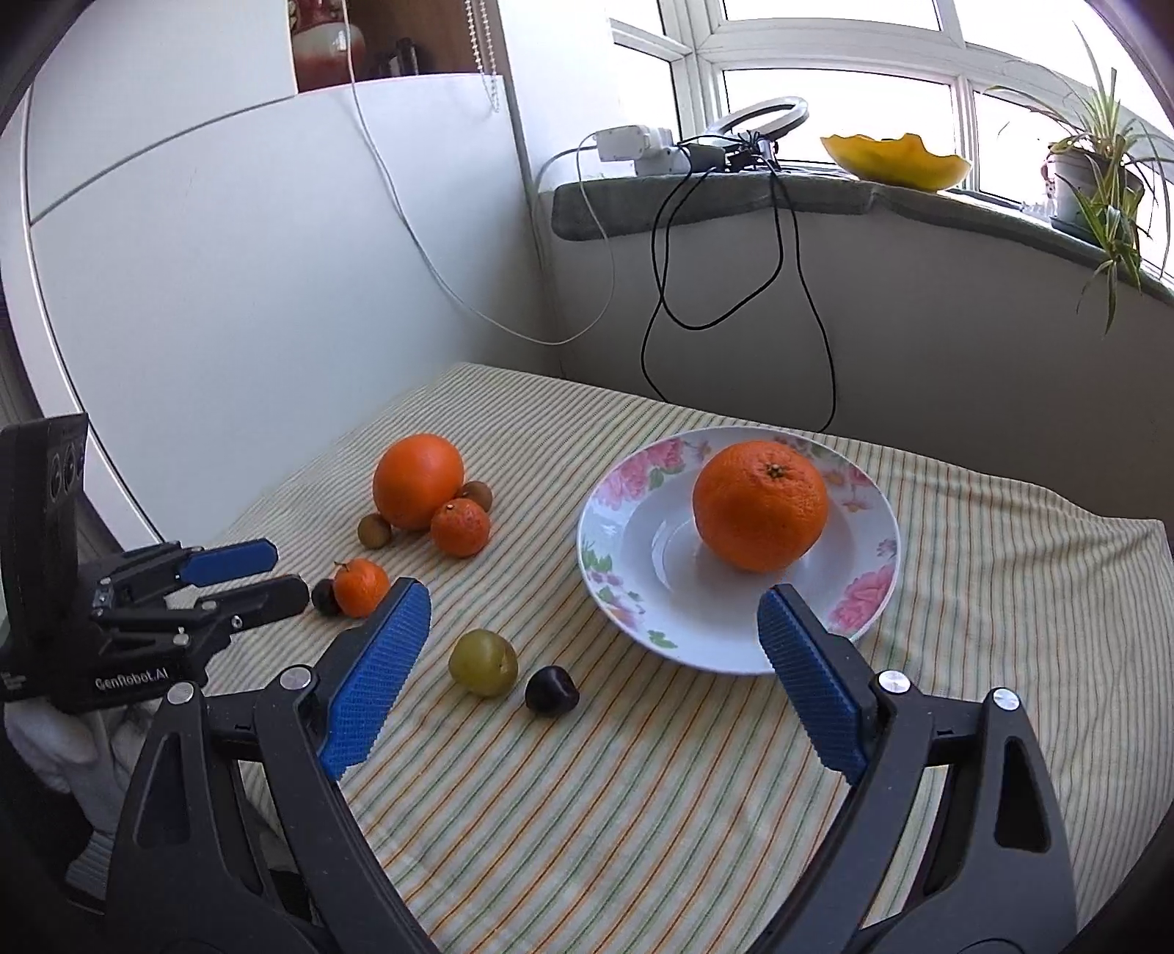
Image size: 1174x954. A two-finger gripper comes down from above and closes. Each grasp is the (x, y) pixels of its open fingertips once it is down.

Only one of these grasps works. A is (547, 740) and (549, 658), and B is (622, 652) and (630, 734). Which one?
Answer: A

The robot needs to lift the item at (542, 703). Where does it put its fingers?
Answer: [[509, 720], [596, 677]]

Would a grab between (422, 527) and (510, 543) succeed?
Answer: No

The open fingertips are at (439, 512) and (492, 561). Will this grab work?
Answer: No

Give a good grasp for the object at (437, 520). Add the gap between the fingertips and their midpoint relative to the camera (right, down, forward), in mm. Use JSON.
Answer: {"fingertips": [[423, 555], [504, 517]], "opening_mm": 60, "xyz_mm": [-84, 47, 287]}

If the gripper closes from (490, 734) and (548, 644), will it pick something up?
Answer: No

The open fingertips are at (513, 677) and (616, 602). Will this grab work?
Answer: No

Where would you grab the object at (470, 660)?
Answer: [[444, 702], [534, 644]]

